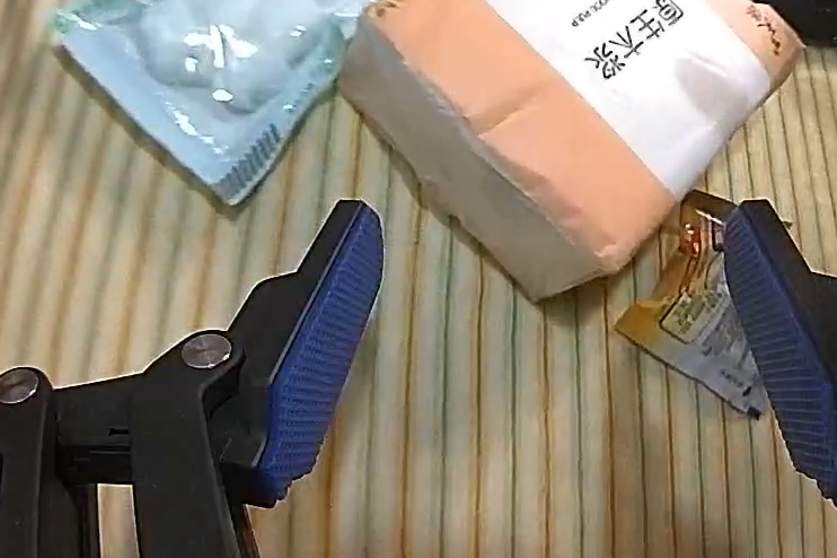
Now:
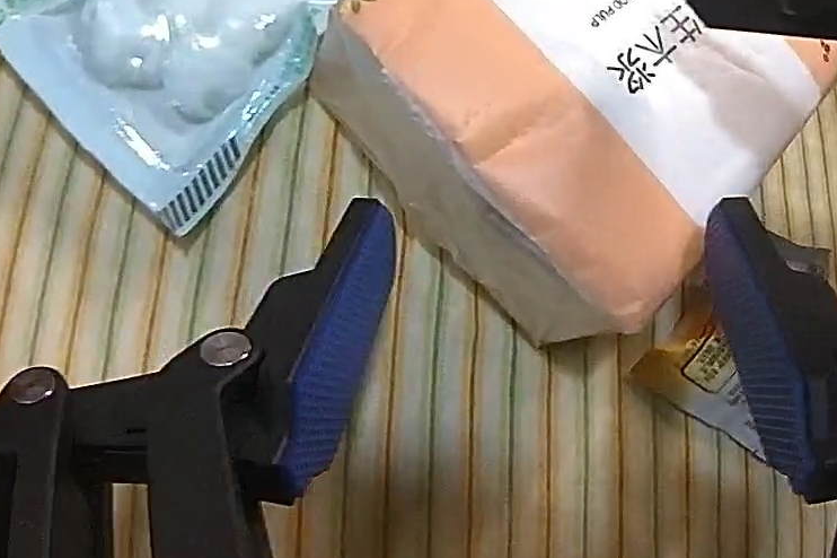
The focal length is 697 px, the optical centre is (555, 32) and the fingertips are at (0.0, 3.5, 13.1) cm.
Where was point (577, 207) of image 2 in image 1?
[564, 169]
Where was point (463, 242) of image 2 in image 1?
[469, 208]
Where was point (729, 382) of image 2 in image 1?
[704, 335]
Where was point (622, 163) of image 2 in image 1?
[600, 135]
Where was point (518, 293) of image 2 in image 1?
[516, 250]
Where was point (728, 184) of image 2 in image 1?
[690, 153]
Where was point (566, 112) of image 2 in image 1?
[553, 94]
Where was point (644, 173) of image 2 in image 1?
[619, 143]
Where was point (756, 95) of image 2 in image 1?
[714, 80]
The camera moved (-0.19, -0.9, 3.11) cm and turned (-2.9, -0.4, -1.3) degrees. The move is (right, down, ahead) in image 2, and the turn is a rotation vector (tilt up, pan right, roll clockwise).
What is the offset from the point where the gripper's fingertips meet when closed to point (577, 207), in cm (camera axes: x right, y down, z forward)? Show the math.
Same point in image 1: (564, 169)
Lens distortion: small
Without the rotation = (564, 169) rotated by (2.9, 0.4, 1.3) degrees = (566, 133)
Disparity in y = 133 − 207 = -74 px
Pixels from centre = 133 − 32 = 101 px
Depth = (focal length × move down − pixels from centre × move ahead) ÷ disparity = (697 × (-0.9) − 101 × 3.11) ÷ (-74) = (-627.3 − 314.11) ÷ (-74) = -941.41 ÷ (-74) = 12.7 cm
Right of the camera = (x − centre x) × depth ÷ focal length = (577 − 555) × 12.7 ÷ 697 = 0.4 cm
Down from the camera = (y − centre y) × depth ÷ focal length = (207 − 32) × 12.7 ÷ 697 = 3.2 cm
From the fingertips = (right, down, depth) − fingertips = (0.4, 3.2, 12.7) − (0.0, 3.5, 13.1) = (0.4, -0.3, -0.4) cm
Between the fingers? yes
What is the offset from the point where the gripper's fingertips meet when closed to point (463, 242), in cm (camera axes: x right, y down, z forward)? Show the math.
Same point in image 1: (469, 208)
Lens distortion: small
Without the rotation = (469, 208) rotated by (2.9, 0.4, 1.3) degrees = (471, 169)
Disparity in y = 169 − 242 = -73 px
Pixels from centre = 169 − 32 = 137 px
Depth = (focal length × move down − pixels from centre × move ahead) ÷ disparity = (697 × (-0.9) − 137 × 3.11) ÷ (-73) = (-627.3 − 426.07) ÷ (-73) = -1053.37 ÷ (-73) = 14.4 cm
Right of the camera ≈ -2.0 cm
Down from the camera ≈ 4.5 cm
From the fingertips = (right, down, depth) − fingertips = (-2.0, 4.5, 14.4) − (0.0, 3.5, 13.1) = (-2.0, 1.0, 1.3) cm
Between the fingers? maybe
